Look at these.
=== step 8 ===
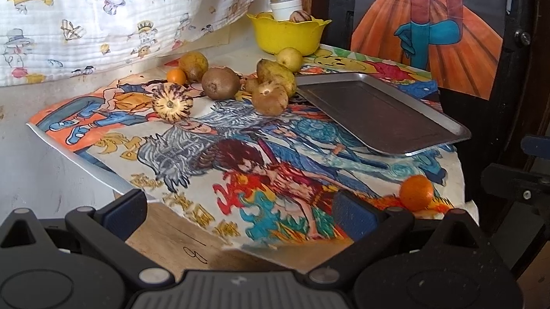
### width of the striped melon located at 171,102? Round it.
About 5 cm

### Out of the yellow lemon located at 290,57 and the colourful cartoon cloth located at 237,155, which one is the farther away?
The yellow lemon

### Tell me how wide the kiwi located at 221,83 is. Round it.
About 6 cm

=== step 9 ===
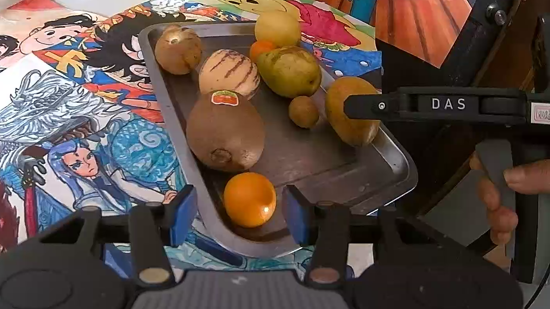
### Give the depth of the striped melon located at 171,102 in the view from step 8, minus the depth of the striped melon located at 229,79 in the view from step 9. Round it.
11 cm

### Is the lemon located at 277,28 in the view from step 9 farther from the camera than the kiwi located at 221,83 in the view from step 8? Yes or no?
No

